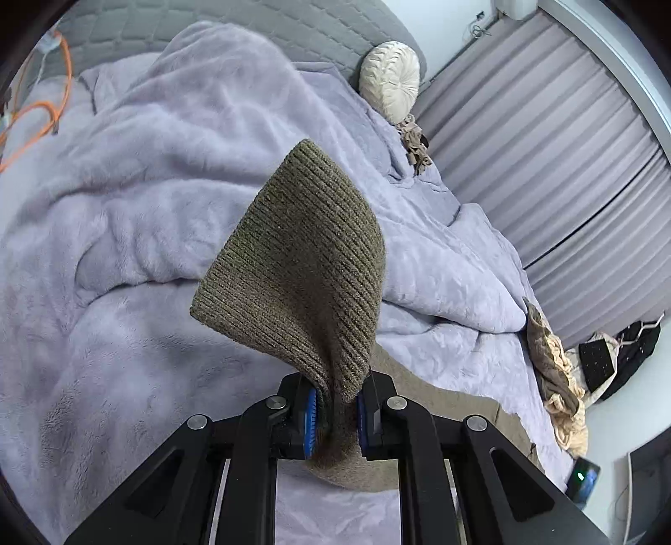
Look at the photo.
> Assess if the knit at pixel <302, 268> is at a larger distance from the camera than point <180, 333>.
No
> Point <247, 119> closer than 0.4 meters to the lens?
Yes
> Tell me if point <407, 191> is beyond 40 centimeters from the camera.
Yes
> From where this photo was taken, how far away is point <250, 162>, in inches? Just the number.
8.1
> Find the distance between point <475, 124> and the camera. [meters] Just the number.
1.370
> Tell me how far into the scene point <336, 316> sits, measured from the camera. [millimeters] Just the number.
86
